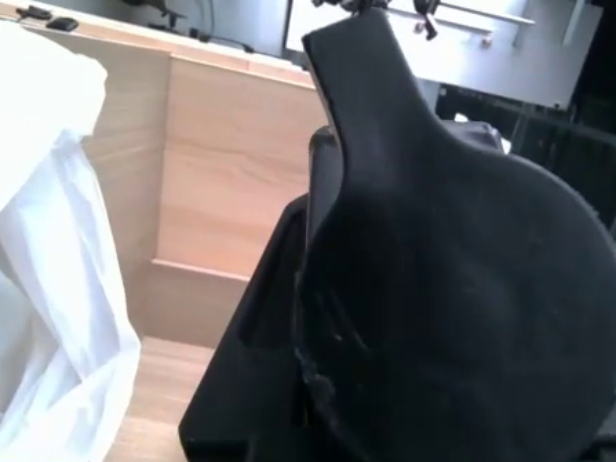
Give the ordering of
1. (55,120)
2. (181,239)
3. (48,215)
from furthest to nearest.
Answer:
(181,239), (48,215), (55,120)

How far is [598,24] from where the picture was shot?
12.565 feet

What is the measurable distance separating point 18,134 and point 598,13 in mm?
4887

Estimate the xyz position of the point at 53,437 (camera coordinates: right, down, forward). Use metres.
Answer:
(-0.206, 0.168, 0.381)

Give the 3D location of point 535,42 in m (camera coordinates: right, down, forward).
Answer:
(2.064, -1.717, 3.908)

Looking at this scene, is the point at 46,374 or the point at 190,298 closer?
the point at 46,374

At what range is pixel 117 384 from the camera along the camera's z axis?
16.72 inches

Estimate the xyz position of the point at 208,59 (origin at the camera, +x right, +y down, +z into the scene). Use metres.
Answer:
(-0.143, -0.250, 0.671)

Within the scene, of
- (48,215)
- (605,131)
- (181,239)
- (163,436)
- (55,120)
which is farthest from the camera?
(605,131)

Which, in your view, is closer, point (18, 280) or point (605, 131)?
point (18, 280)

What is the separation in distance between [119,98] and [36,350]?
0.947ft

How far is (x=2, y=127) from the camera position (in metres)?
0.256

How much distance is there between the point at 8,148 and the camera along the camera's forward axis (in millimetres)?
256

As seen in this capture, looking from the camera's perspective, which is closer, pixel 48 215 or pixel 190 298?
pixel 48 215

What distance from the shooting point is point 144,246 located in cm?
71.3

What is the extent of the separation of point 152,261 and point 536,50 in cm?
432.3

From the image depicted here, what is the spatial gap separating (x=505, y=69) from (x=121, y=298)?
4.398 metres

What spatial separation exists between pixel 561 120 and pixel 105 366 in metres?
5.073

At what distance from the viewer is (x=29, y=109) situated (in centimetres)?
26.3

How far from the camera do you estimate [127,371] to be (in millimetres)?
432

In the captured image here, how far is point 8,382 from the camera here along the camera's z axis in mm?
426

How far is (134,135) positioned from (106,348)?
28.9cm

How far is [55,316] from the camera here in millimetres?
419
